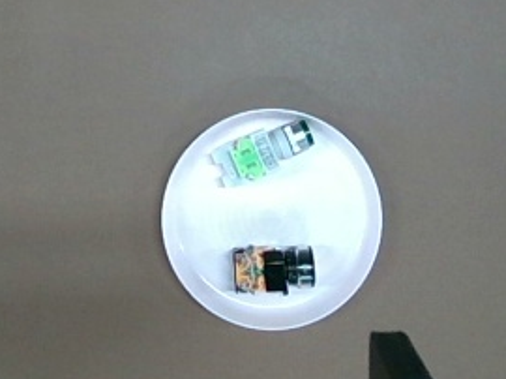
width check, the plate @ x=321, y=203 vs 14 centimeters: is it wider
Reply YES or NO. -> YES
